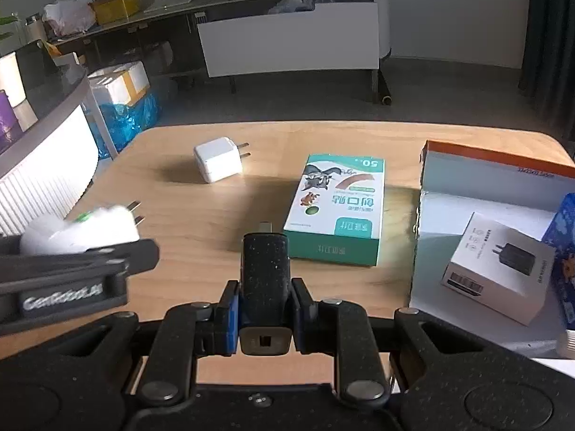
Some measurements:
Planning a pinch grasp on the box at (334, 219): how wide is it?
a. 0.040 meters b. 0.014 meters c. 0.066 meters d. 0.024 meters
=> c
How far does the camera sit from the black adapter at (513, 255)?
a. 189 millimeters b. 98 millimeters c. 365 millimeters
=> a
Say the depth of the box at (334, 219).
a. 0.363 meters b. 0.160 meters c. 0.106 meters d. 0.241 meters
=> d
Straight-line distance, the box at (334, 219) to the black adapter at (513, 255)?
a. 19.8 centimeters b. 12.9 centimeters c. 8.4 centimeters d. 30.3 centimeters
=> b
